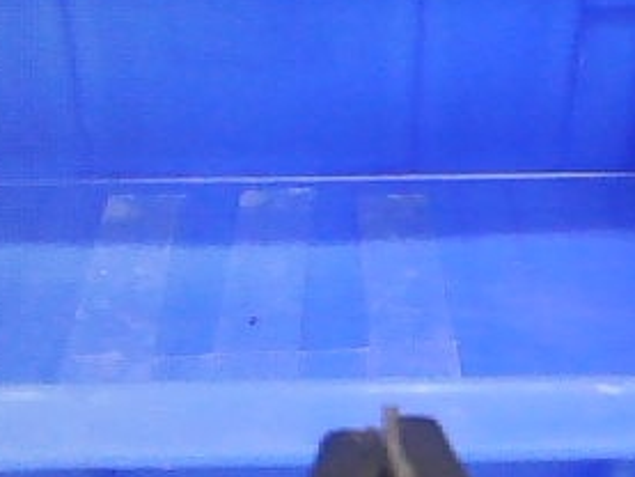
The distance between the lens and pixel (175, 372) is 15.1 inches.
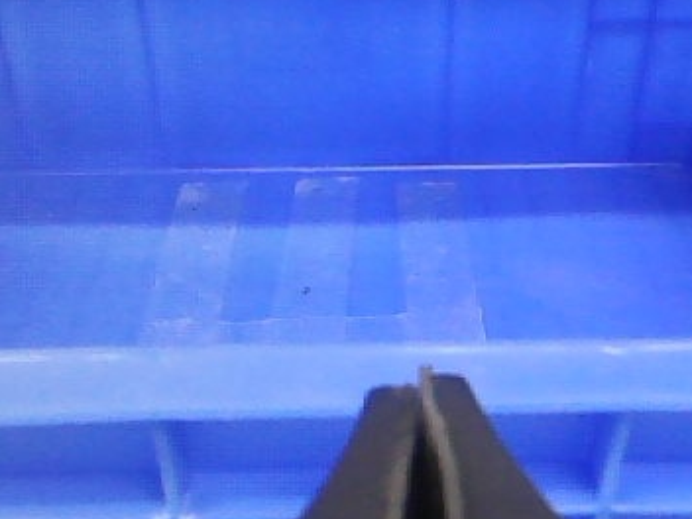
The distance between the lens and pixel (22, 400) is 5.7 inches.
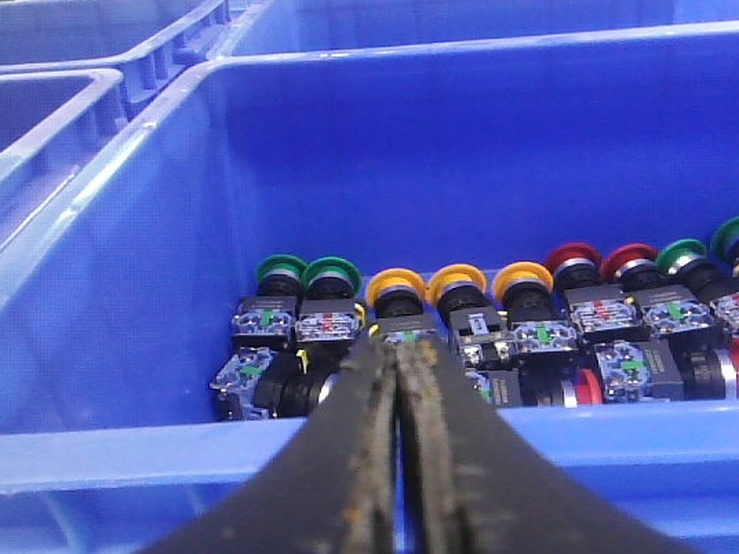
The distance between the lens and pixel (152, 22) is 27.1 inches.
